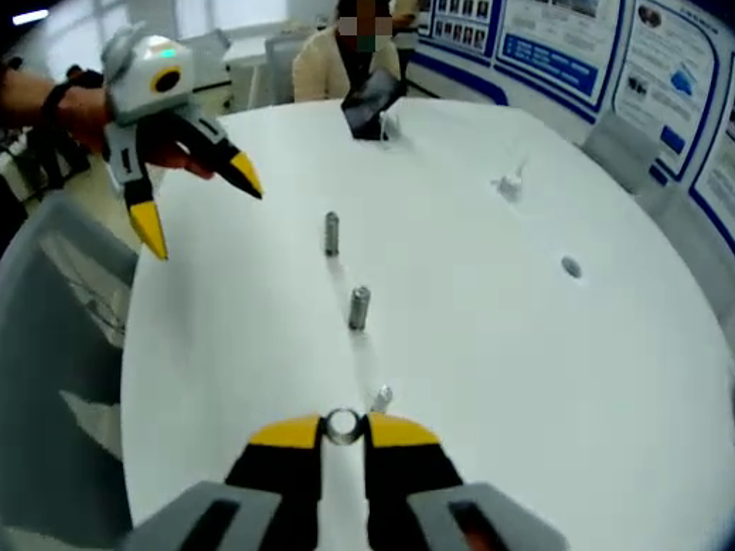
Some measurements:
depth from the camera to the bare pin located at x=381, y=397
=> Around 19.3 centimetres
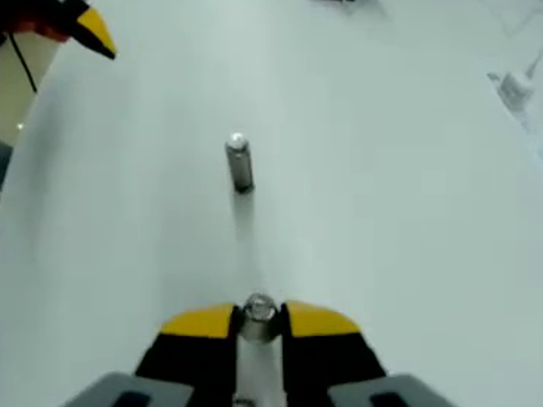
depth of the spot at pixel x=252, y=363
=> Around 18.5 centimetres
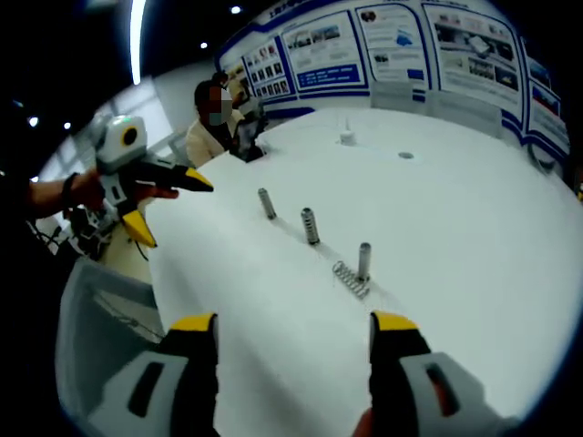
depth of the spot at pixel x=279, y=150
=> Around 58.5 centimetres
